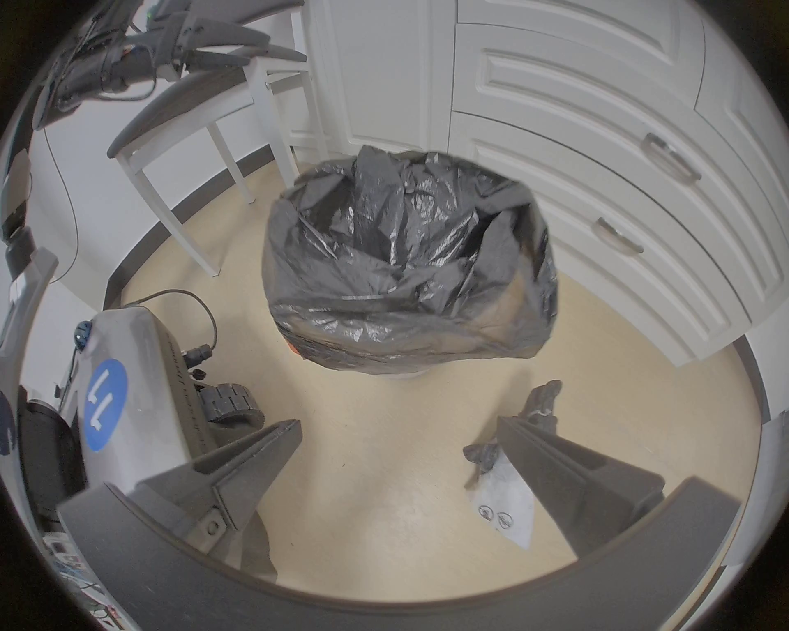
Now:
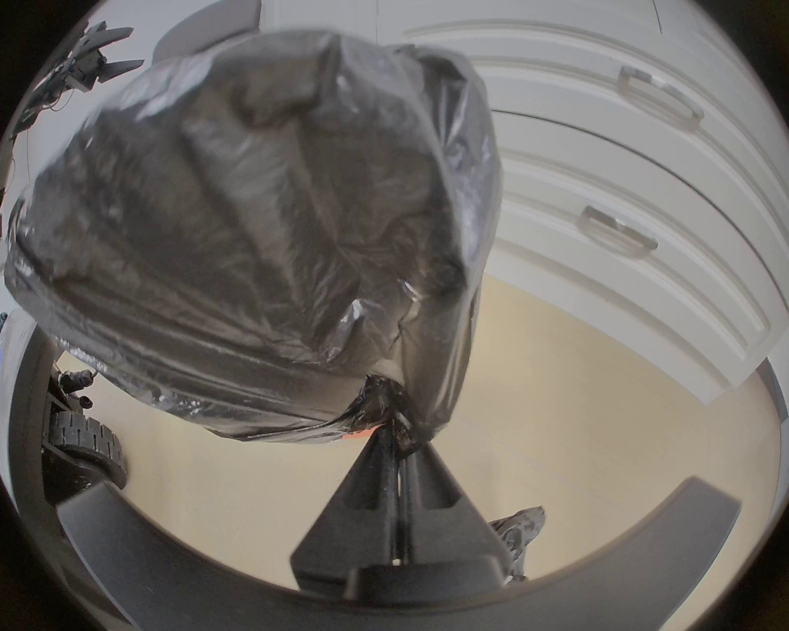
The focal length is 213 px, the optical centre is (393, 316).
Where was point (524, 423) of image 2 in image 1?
[546, 350]
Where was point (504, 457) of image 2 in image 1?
[535, 367]
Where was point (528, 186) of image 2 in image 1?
[562, 196]
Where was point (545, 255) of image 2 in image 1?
[567, 242]
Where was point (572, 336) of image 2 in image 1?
[579, 299]
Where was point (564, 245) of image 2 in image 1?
[580, 238]
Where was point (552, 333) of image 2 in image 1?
[565, 296]
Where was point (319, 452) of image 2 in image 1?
[433, 367]
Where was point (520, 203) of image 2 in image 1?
[555, 205]
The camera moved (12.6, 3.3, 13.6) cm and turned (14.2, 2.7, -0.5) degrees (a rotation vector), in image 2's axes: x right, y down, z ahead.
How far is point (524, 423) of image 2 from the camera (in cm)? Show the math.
Same point in image 1: (546, 350)
Lens distortion: too large to triangulate
Depth: about 19.5 cm
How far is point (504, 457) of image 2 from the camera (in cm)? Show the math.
Same point in image 1: (535, 367)
Lens distortion: too large to triangulate
Depth: about 17.5 cm
